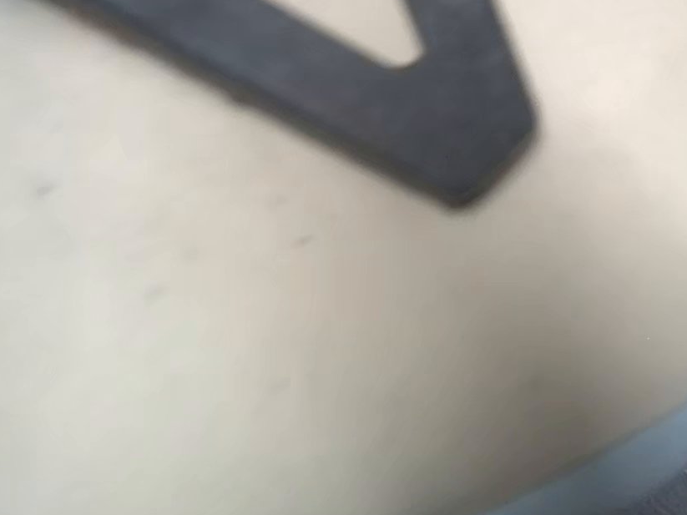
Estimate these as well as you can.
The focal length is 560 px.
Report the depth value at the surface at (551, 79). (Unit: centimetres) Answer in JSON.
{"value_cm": 6.7}

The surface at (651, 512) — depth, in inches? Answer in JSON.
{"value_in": 13.6}

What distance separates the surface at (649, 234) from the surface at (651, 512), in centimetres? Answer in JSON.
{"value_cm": 35.8}

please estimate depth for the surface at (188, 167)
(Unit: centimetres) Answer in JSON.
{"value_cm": 6.7}

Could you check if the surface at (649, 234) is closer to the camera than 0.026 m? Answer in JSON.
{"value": false}

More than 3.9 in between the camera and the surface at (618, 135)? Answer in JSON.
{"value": false}

